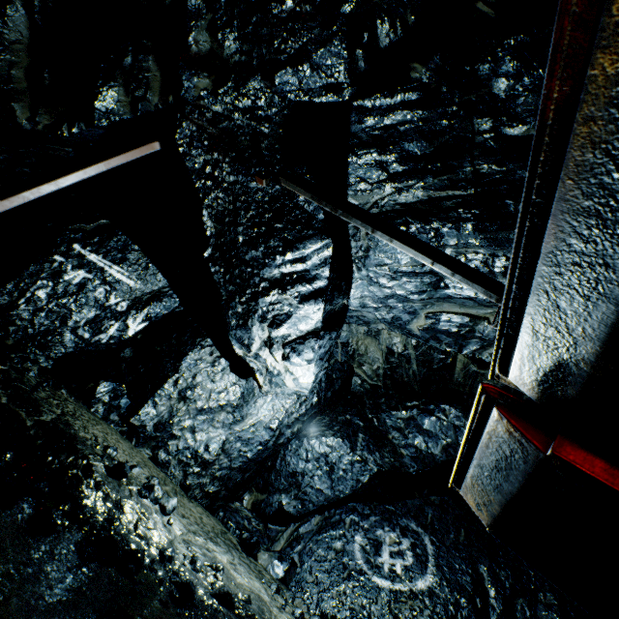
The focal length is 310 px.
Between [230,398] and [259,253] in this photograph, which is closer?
[259,253]

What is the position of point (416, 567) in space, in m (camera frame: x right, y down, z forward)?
(2.35, 5.66, 6.80)

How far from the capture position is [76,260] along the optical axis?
20.8ft

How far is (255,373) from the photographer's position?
6.54 meters

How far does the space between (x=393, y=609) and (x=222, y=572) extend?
3.85 metres

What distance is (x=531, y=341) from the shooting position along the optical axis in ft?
4.59

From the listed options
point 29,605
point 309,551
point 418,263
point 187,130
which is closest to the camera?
point 29,605

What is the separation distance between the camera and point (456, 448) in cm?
818

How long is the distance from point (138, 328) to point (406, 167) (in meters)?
6.66

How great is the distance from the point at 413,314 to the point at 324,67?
195 inches

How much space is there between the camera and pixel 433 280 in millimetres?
5746

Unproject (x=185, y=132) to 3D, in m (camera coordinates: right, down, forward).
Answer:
(-1.45, -2.05, 3.60)

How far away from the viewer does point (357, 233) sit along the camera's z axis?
5.53 m

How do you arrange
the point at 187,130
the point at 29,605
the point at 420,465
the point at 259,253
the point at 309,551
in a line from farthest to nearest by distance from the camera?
the point at 420,465 → the point at 309,551 → the point at 259,253 → the point at 187,130 → the point at 29,605

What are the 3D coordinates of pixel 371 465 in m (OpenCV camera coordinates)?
(1.67, 4.19, 8.30)

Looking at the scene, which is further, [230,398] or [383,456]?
[383,456]

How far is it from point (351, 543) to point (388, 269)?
6605 millimetres

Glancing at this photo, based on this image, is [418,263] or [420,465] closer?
[418,263]

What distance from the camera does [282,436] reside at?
861 centimetres

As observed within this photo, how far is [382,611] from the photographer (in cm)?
610

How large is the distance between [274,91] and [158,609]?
17.8 feet

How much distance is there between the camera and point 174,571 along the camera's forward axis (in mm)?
3881

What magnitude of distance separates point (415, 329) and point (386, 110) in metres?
4.48
